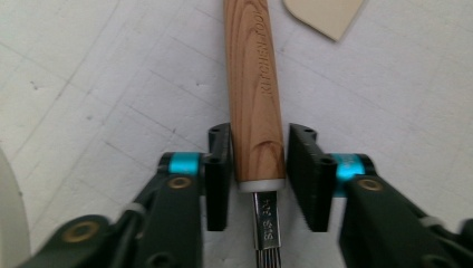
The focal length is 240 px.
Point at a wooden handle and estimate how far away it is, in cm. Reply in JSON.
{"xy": [254, 109], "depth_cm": 9.2}
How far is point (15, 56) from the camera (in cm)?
11.5
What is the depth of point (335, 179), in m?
0.071
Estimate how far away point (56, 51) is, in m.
0.116
